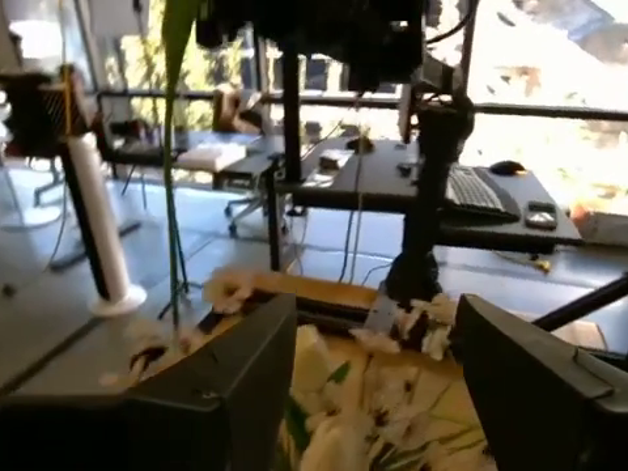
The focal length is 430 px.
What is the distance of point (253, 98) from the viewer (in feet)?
10.642

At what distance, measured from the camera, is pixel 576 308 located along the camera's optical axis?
0.625m

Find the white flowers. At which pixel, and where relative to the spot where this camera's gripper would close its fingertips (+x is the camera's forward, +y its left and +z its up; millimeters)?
(336, 442), offset (117, 5, -91)

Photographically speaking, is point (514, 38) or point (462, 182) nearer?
point (462, 182)

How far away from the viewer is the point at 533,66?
3.082m

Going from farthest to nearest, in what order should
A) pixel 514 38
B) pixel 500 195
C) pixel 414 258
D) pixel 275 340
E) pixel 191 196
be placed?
pixel 191 196
pixel 514 38
pixel 500 195
pixel 414 258
pixel 275 340

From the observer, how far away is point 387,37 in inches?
15.03

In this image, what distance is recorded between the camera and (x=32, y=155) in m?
2.358

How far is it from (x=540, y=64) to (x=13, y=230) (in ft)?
13.801

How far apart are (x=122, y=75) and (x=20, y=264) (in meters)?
1.736

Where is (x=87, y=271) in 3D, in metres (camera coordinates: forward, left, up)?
(2.829, 1.466, -0.234)

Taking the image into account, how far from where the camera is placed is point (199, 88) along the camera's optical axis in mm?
3480

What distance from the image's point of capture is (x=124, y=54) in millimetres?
3558

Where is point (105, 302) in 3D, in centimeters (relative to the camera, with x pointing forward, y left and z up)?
(246.2, 117.6, -38.2)

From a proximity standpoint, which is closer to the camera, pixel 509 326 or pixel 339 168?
pixel 509 326

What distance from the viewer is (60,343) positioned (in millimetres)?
2167

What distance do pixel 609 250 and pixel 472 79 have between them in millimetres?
1652

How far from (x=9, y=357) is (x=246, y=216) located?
1914mm
